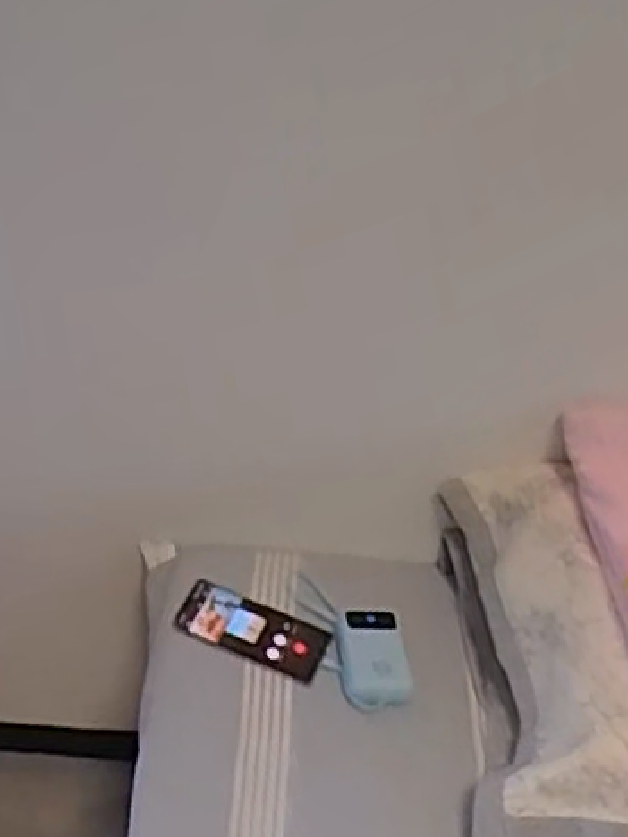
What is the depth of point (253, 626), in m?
1.15
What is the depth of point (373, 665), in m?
1.11
